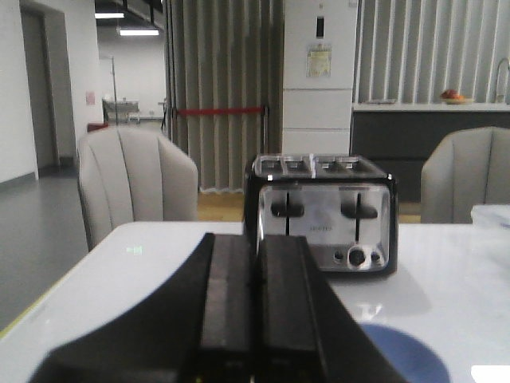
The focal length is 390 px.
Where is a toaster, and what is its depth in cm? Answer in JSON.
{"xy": [335, 199], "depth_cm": 63.6}
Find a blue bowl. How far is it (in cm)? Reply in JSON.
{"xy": [413, 359], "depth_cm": 41.3}
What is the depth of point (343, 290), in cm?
63.8
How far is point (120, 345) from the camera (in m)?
0.07
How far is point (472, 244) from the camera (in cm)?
81.9
